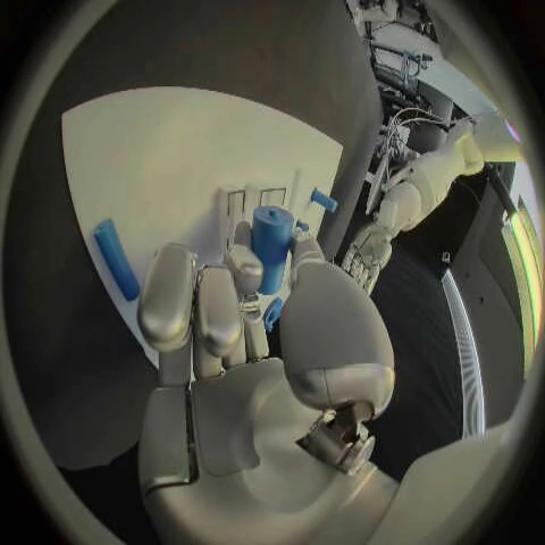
- Assess if the surface at (x=370, y=144) is at a larger distance from the camera than the surface at (x=277, y=126).
- Yes
- Work out how far the surface at (x=139, y=279) is from the camera's viewpoint.
- Roughly 101 mm
- Where along the depth axis is the surface at (x=248, y=114), counting from the camera?
- Roughly 105 mm
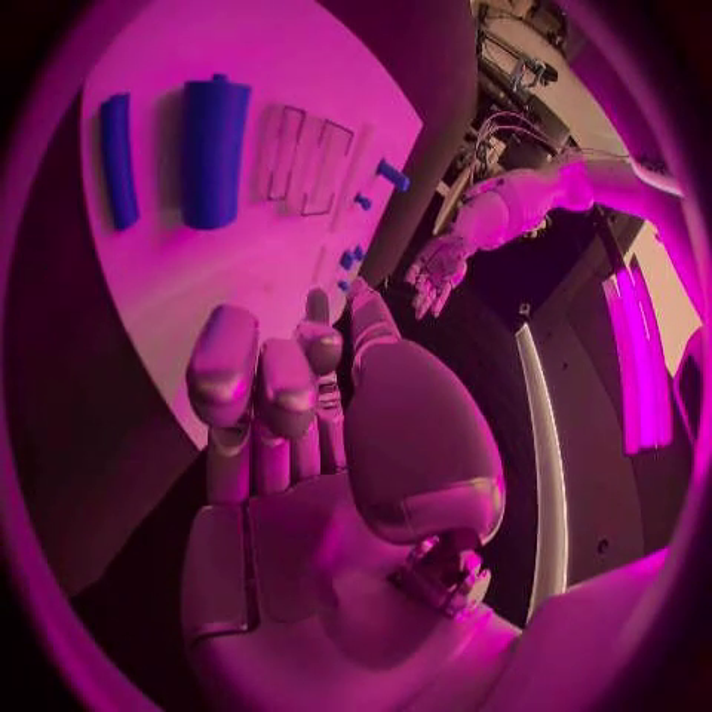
- Assess if the surface at (x=275, y=291) is at a larger distance from the camera than the surface at (x=448, y=209).
- No
- Work out how far the surface at (x=330, y=249) is from the camera's viewpoint.
- Roughly 253 mm
- Where along the depth axis is the surface at (x=226, y=241), counting from the camera?
- Roughly 121 mm
